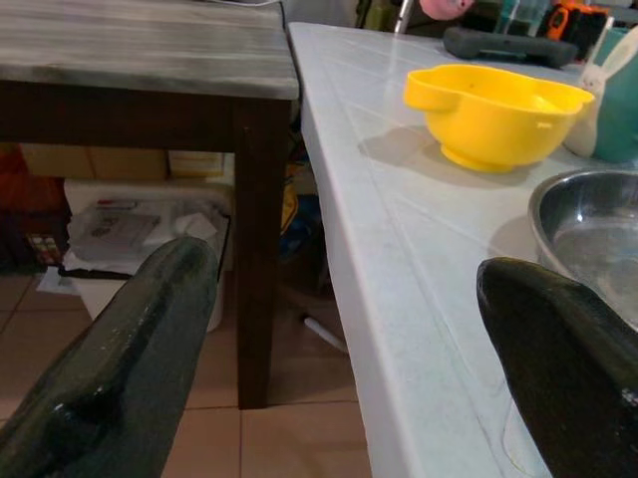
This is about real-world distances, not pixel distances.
1. Please compute the straight-line distance between the spot at (552, 425) and the spot at (614, 359).
2.0 centimetres
2. Measure the spot at (88, 262) to the spot at (49, 21), straight line.
46.2 centimetres
3. Between the spot at (88, 262) and the spot at (219, 31), which is nearer the lens?
The spot at (219, 31)
4. Which has more distance from the camera: the spot at (28, 48) or the spot at (614, 359)?
The spot at (28, 48)
